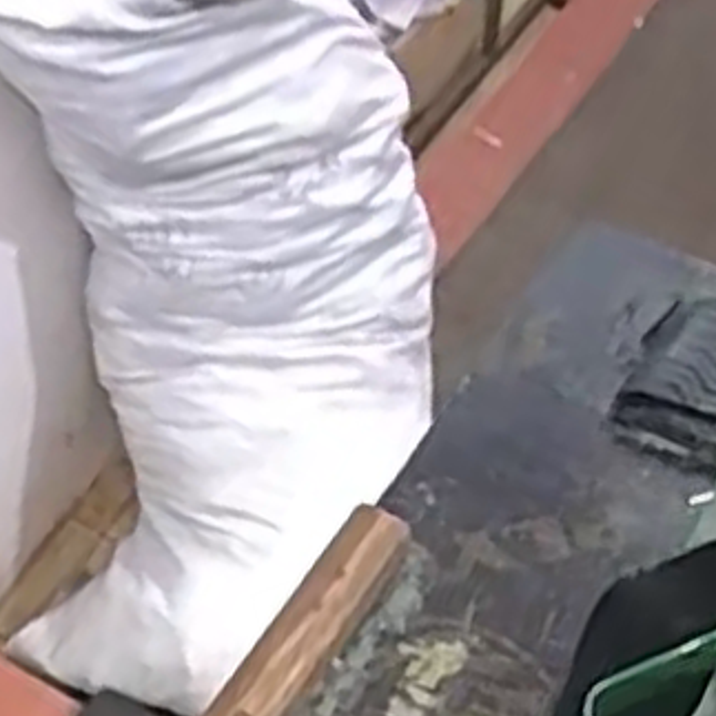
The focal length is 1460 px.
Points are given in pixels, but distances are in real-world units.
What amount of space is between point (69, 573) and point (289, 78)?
0.835m

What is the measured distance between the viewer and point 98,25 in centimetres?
122.3

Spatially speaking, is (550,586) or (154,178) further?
(154,178)

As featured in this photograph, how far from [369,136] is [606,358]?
2.595 feet

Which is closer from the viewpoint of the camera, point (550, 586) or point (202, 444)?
point (550, 586)

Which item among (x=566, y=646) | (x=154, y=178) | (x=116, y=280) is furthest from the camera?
(x=116, y=280)

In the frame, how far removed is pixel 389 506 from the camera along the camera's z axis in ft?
2.241

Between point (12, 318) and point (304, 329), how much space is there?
0.331 meters

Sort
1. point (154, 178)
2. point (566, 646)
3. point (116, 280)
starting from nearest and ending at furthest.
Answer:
point (566, 646) < point (154, 178) < point (116, 280)

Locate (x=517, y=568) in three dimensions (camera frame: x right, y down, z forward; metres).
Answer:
(0.073, 0.096, 0.666)

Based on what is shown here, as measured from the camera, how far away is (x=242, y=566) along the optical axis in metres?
1.619

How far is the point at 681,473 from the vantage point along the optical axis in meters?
0.718

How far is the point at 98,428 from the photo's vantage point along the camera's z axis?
6.228 feet

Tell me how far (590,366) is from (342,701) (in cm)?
24.9

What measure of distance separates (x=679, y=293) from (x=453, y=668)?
0.275 m

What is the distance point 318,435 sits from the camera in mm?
1622

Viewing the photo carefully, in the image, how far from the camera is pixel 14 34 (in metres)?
1.235

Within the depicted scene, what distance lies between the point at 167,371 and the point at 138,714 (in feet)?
1.265

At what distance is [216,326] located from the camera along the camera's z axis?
1.575 m

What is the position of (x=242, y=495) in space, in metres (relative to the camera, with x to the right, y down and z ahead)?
(-0.128, 0.153, 1.622)

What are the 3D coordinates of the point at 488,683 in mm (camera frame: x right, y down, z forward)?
(56, 138, 619)

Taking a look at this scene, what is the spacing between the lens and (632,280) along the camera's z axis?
0.810m

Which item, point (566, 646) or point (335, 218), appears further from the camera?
point (335, 218)
